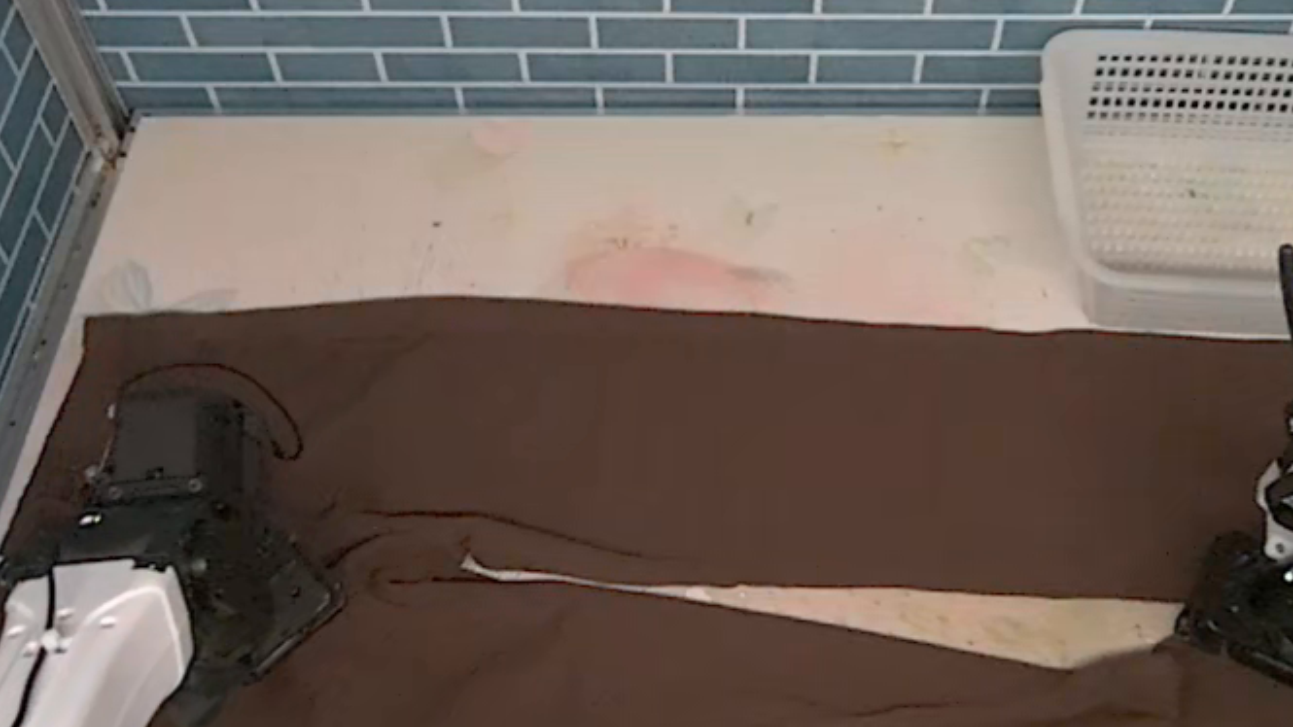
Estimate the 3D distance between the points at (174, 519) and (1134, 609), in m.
0.607
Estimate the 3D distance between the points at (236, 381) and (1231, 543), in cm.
57.4
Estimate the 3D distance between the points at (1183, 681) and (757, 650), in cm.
26.7
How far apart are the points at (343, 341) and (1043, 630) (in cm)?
54.9
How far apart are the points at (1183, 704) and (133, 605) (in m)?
0.613
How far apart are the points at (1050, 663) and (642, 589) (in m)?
0.270
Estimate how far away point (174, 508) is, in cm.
63.7
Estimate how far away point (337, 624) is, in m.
0.810
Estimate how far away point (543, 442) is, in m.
1.027
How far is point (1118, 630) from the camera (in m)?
0.945
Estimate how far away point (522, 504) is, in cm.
101.1
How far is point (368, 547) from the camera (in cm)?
91.9
